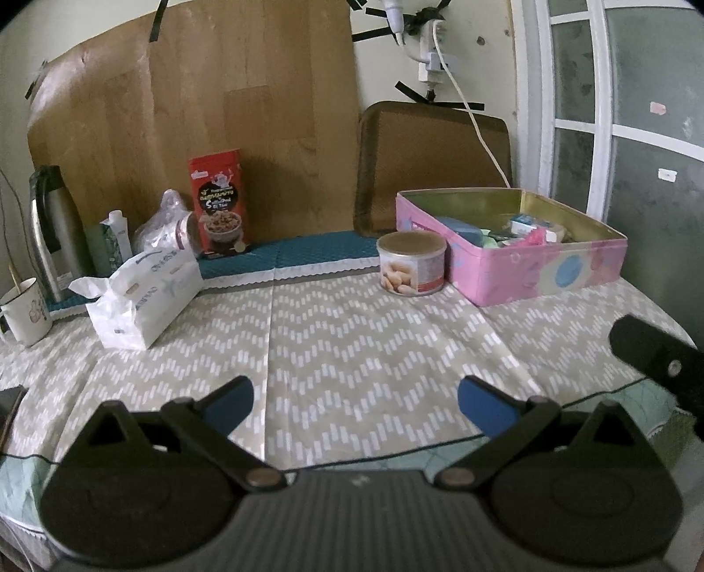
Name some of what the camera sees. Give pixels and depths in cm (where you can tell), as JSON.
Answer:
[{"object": "white mug", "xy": [27, 315]}, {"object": "desk", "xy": [352, 343], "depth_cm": 30.9}]

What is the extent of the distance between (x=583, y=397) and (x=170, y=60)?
80.1 cm

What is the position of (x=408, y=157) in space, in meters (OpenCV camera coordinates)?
(0.098, -0.293, 0.619)

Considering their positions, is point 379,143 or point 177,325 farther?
point 379,143

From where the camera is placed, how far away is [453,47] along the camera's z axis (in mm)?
536

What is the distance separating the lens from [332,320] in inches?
13.43

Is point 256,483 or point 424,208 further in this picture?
point 424,208

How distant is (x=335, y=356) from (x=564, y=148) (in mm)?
694

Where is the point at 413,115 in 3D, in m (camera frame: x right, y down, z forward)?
(0.108, -0.376, 0.579)

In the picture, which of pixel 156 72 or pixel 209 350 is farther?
pixel 156 72

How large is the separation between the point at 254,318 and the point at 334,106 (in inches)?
17.68

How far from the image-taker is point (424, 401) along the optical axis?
0.246 meters

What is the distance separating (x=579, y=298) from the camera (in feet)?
1.153

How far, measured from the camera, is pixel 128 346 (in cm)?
29.8

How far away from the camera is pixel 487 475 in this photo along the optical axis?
0.188 ft

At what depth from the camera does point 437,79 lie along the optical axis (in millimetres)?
542

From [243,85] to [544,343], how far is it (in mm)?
636

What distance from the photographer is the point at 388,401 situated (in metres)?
0.246
